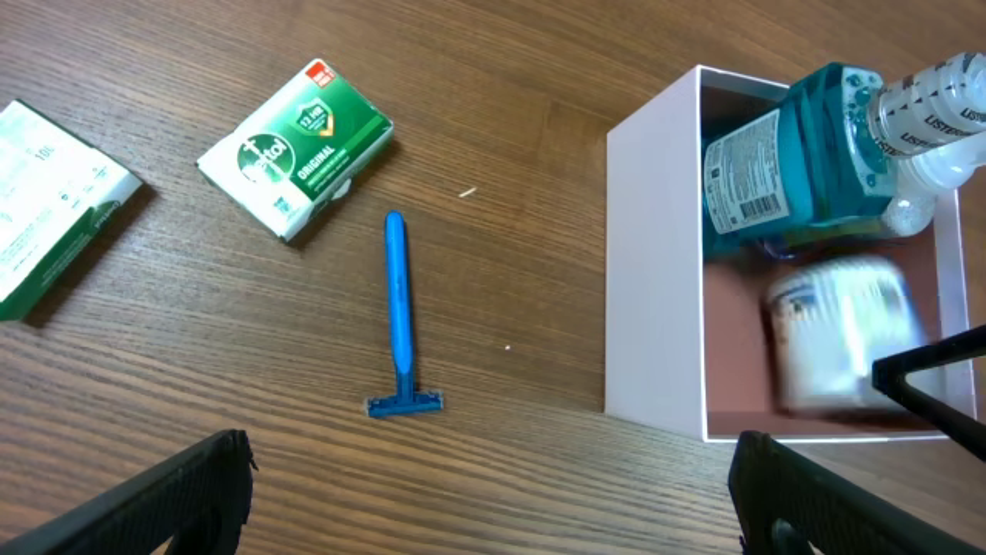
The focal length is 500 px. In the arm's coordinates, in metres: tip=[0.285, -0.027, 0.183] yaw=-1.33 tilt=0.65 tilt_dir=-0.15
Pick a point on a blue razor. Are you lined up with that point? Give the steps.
Blue razor: pixel (399, 315)
Going straight down, the gripper lands at: (394, 385)
Offset right in the image ≈ 0.001 m
Offset up in the image ≈ 0.038 m
Image right, in the arm's axes = (cos(yaw), sin(yaw)) = (cos(-1.33), sin(-1.33)) = (0.238, -0.971)
Image up, in the arm's axes = (-sin(yaw), cos(yaw)) = (0.971, 0.238)
Move = offset right × image right + offset up × image up = 0.001 × (0.238, -0.971) + 0.038 × (0.971, 0.238) = (0.037, 0.008) m
New position = tip + move = (0.285, -0.027) + (0.037, 0.008) = (0.322, -0.019) m
Length of the move = √(0.037² + 0.008²) = 0.038 m
Lined up (within 0.02 m)? 0.038 ≥ 0.02, so no
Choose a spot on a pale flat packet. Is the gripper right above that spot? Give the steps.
Pale flat packet: pixel (45, 201)
Going straight down, the gripper lands at: (394, 385)
Offset right in the image ≈ -0.161 m
Offset up in the image ≈ 0.084 m
Image right, in the arm's axes = (cos(yaw), sin(yaw)) = (cos(-1.33), sin(-1.33)) = (0.238, -0.971)
Image up, in the arm's axes = (-sin(yaw), cos(yaw)) = (0.971, 0.238)
Move = offset right × image right + offset up × image up = -0.161 × (0.238, -0.971) + 0.084 × (0.971, 0.238) = (0.043, 0.176) m
New position = tip + move = (0.285, -0.027) + (0.043, 0.176) = (0.328, 0.149) m
Length of the move = √(0.043² + 0.176²) = 0.181 m
Lined up (within 0.02 m)? 0.181 ≥ 0.02, so no
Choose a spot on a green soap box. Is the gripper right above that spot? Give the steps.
Green soap box: pixel (296, 147)
Going straight down, the gripper lands at: (394, 385)
Offset right in the image ≈ -0.056 m
Offset up in the image ≈ 0.121 m
Image right, in the arm's axes = (cos(yaw), sin(yaw)) = (cos(-1.33), sin(-1.33)) = (0.238, -0.971)
Image up, in the arm's axes = (-sin(yaw), cos(yaw)) = (0.971, 0.238)
Move = offset right × image right + offset up × image up = -0.056 × (0.238, -0.971) + 0.121 × (0.971, 0.238) = (0.104, 0.083) m
New position = tip + move = (0.285, -0.027) + (0.104, 0.083) = (0.389, 0.056) m
Length of the move = √(0.104² + 0.083²) = 0.133 m
Lined up (within 0.02 m)? 0.133 ≥ 0.02, so no
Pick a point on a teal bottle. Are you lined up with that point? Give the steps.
Teal bottle: pixel (786, 147)
Going straight down, the gripper lands at: (394, 385)
Offset right in the image ≈ 0.185 m
Offset up in the image ≈ 0.124 m
Image right, in the arm's axes = (cos(yaw), sin(yaw)) = (cos(-1.33), sin(-1.33)) = (0.238, -0.971)
Image up, in the arm's axes = (-sin(yaw), cos(yaw)) = (0.971, 0.238)
Move = offset right × image right + offset up × image up = 0.185 × (0.238, -0.971) + 0.124 × (0.971, 0.238) = (0.164, -0.150) m
New position = tip + move = (0.285, -0.027) + (0.164, -0.150) = (0.449, -0.177) m
Length of the move = √(0.164² + (-0.150)²) = 0.222 m
Lined up (within 0.02 m)? 0.222 ≥ 0.02, so no
